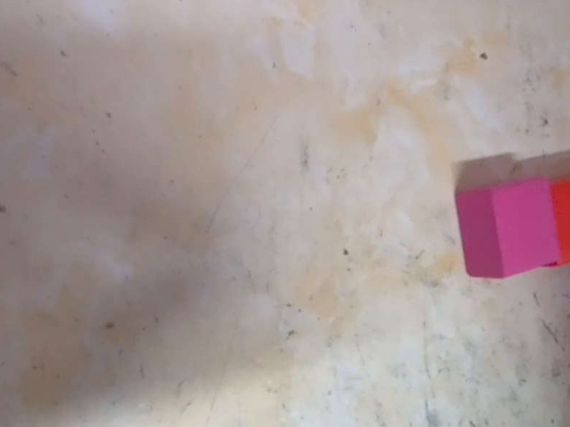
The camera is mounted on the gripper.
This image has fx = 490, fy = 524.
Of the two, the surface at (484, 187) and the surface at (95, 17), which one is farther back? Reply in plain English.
It would be the surface at (484, 187).

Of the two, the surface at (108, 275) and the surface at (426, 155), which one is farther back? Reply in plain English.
It would be the surface at (426, 155).

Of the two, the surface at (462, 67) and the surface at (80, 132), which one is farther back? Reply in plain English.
It would be the surface at (462, 67).

